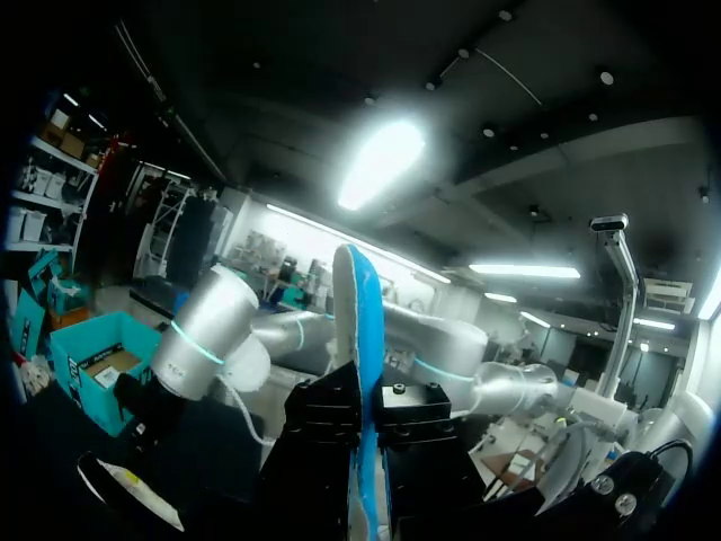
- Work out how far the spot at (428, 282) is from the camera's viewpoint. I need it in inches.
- 264.3 in.
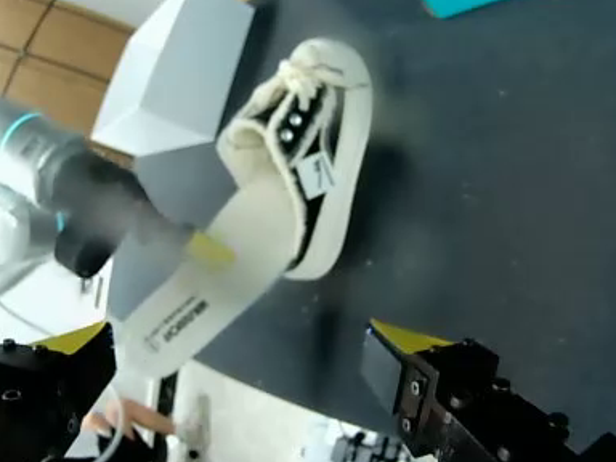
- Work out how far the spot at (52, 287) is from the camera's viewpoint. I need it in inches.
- 49.3 in.
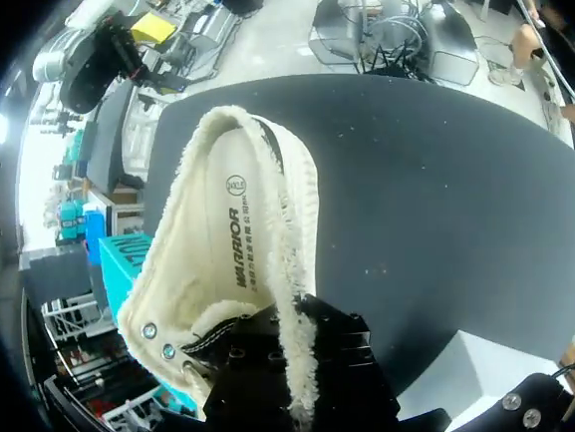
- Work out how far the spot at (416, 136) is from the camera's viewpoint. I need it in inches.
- 8.9 in.
